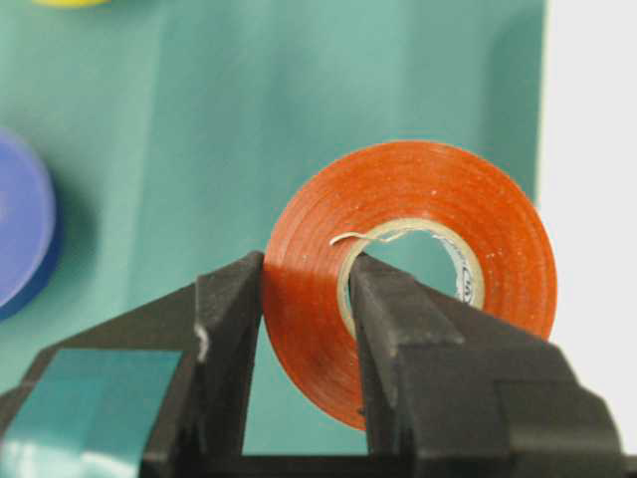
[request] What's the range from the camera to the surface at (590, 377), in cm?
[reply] 25.6 centimeters
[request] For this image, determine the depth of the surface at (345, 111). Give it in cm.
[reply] 26.6 centimeters
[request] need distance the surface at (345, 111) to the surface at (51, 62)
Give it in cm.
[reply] 12.0 centimeters
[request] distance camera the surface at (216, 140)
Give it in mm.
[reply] 259 millimeters
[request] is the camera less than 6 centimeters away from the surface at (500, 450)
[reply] no
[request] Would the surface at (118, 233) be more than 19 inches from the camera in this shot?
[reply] no
